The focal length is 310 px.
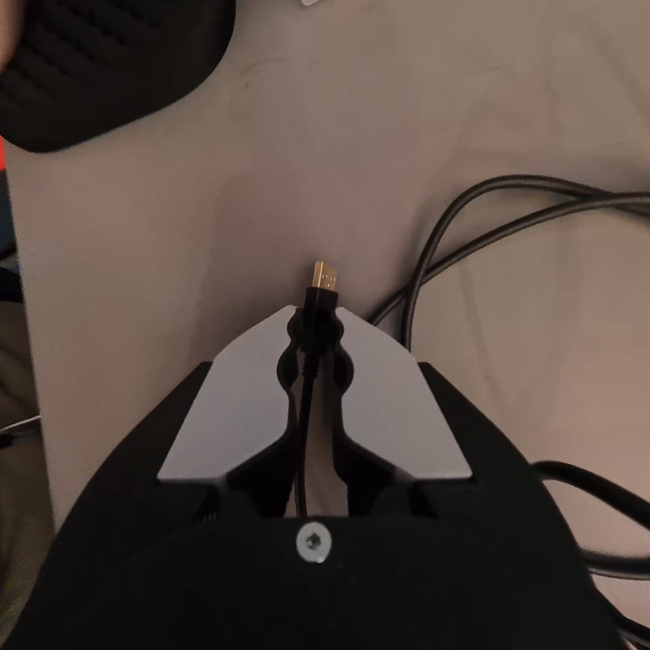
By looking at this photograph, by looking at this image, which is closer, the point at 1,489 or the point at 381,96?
the point at 381,96

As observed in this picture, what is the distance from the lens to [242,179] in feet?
0.550

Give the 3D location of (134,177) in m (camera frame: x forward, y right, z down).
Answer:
(0.186, -0.116, -0.090)

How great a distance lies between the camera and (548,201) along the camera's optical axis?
13.1cm

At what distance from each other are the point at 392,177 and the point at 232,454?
5.44 inches

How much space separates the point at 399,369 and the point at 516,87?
13.7cm

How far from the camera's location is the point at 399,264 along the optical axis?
0.146 meters

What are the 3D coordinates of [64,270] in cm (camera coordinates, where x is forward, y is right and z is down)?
(19.7, -17.0, -3.5)

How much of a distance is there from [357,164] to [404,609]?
16.1cm

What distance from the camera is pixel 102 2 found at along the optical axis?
0.567 feet

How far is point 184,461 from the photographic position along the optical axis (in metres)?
0.066

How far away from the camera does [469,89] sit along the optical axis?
0.140 m

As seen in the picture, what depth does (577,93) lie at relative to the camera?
5.12 inches

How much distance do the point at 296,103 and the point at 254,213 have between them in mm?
61

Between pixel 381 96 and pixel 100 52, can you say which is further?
pixel 100 52

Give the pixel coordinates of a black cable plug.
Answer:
(322, 292)

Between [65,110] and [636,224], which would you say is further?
[65,110]

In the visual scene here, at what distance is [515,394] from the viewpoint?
0.434 feet
